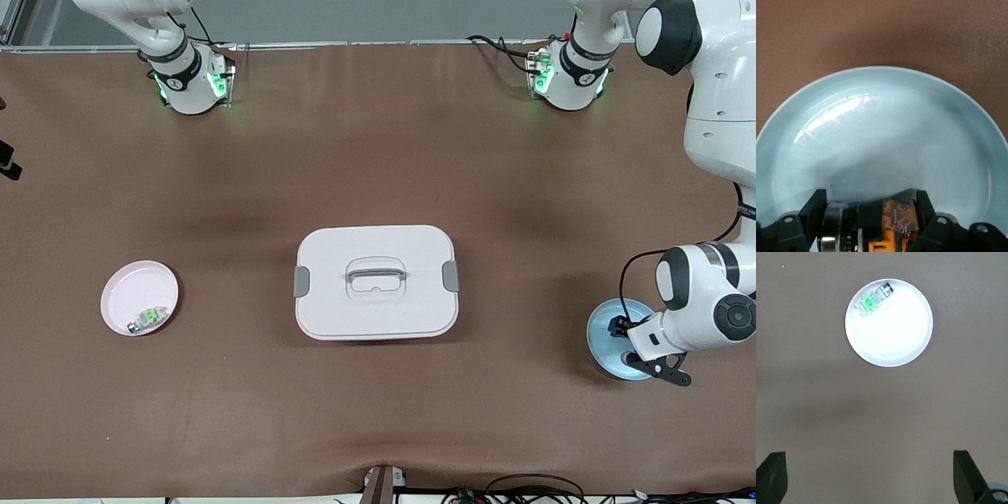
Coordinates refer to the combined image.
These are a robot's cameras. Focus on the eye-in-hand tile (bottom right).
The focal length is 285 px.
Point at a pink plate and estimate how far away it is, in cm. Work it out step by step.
Pixel: (895, 334)
Opposite edges: (844, 323), (932, 323)
Apparent span = 932 − 844 = 88 px
Real span ≈ 18.5 cm
Depth = focal length × real span / apparent span = 285 × 18.5 / 88 = 59.9 cm
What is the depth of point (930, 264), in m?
0.595
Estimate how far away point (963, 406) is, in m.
0.632
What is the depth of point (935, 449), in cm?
64.5
